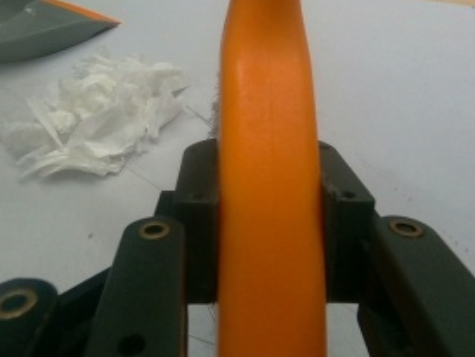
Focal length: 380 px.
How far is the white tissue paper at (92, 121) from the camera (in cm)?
27.6
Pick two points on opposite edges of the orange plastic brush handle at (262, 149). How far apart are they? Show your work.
True size ≈ 2.1 cm
Edges: (221, 149), (316, 149)
Apparent size = 316 - 221 = 95 px
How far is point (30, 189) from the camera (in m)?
0.252
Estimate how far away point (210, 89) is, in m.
0.303
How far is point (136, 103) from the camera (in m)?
0.269
